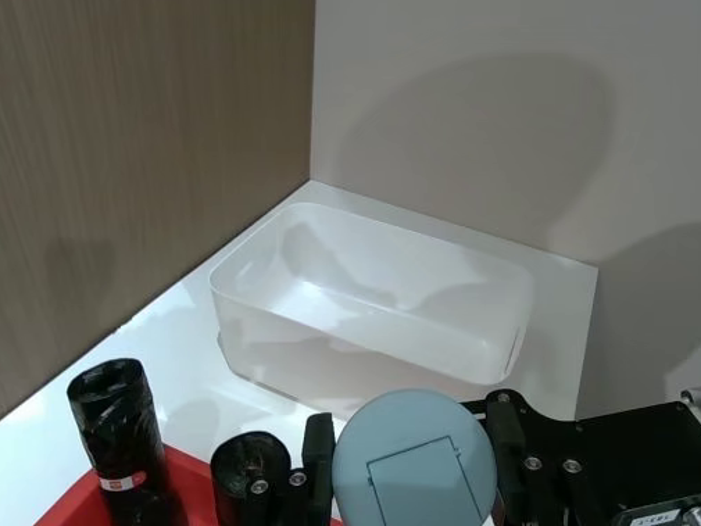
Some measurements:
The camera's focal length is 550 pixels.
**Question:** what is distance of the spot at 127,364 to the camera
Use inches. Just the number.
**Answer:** 14.8

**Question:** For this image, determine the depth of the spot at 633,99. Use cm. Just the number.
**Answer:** 65.0

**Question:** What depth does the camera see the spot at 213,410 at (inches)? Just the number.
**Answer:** 21.7

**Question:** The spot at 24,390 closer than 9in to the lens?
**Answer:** nope

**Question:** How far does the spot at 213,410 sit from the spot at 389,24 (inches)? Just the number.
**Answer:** 21.5

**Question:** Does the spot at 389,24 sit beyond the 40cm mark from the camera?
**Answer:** yep

